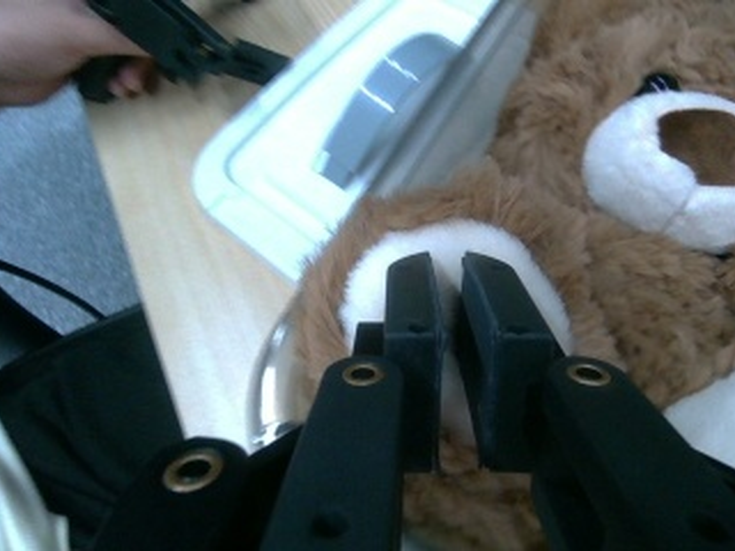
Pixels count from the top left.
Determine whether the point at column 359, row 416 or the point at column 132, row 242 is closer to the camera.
the point at column 359, row 416
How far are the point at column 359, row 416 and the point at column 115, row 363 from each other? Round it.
13 in
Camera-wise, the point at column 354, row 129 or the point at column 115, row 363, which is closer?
the point at column 354, row 129
